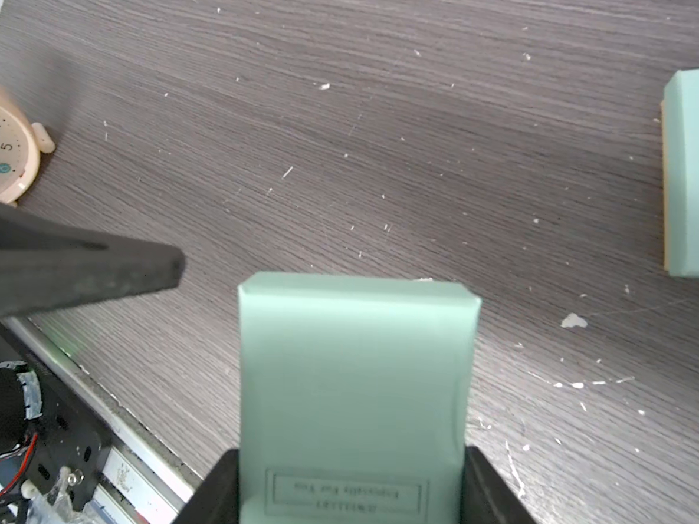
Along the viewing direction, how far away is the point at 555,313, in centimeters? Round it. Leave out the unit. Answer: 20
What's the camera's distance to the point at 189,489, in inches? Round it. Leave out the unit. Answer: 11
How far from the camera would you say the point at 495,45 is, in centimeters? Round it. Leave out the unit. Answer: 21
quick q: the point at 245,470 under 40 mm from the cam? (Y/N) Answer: N
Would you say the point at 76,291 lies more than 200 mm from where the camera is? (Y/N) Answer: N
